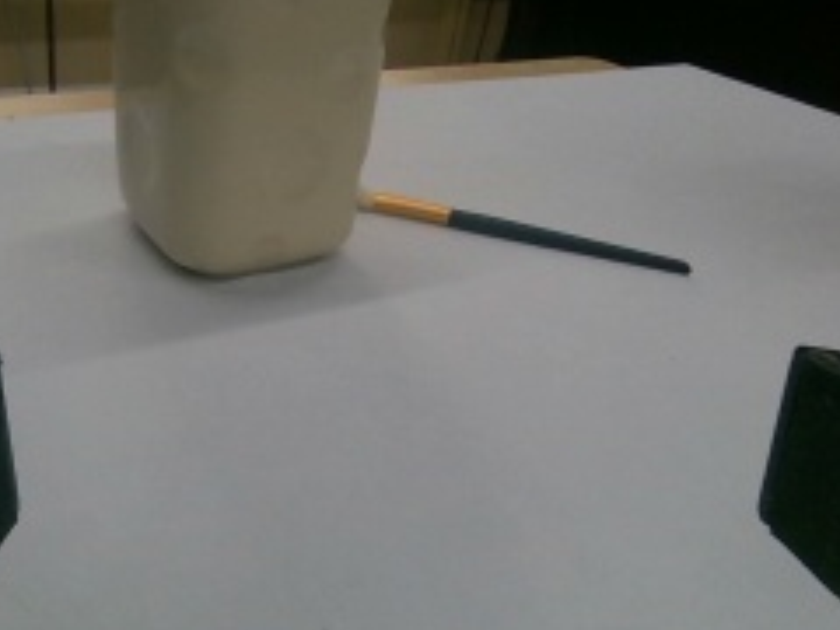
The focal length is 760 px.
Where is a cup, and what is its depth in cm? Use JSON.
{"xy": [250, 99], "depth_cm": 24.6}
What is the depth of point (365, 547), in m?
0.194
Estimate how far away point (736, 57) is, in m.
1.194
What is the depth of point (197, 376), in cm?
24.5
